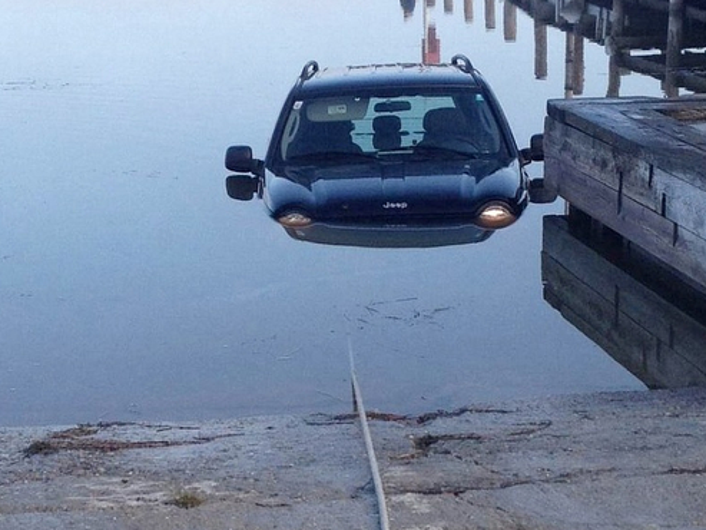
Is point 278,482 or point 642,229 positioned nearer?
point 278,482

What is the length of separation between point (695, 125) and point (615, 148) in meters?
1.28

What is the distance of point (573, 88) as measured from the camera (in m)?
24.2

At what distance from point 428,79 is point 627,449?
17.8 feet

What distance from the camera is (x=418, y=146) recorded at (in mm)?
10711

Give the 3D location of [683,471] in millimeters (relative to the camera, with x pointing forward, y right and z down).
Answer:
(5789, 1158, 725)

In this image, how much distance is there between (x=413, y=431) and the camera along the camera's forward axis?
6839mm

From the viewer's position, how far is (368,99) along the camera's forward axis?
11.1 meters

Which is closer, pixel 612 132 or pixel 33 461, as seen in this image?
pixel 33 461

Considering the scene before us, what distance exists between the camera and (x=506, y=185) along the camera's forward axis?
10.3 meters

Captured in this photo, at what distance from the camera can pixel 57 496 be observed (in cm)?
575

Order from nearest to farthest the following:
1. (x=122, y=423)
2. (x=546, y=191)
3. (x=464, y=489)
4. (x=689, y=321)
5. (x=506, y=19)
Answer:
(x=464, y=489), (x=122, y=423), (x=689, y=321), (x=546, y=191), (x=506, y=19)

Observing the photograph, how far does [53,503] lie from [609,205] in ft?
22.4

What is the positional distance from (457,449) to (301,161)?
15.6 feet

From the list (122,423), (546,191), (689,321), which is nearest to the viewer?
(122,423)

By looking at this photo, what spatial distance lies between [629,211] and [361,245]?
2.46m

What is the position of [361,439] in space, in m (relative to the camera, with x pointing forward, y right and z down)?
(6.68, 0.03, 0.70)

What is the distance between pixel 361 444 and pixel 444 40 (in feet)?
86.8

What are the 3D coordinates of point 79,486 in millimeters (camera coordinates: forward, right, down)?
(5913, -968, 783)

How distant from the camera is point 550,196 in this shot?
1310 centimetres

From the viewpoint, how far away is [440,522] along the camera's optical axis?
5.23 m

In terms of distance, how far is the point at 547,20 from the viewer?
35.7 metres

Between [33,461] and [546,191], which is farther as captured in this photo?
[546,191]
